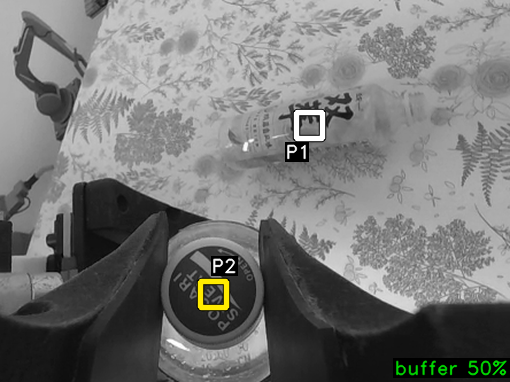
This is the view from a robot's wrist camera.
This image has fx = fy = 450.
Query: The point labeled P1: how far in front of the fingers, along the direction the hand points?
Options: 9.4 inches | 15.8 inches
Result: 9.4 inches
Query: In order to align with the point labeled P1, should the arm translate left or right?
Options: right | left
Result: right
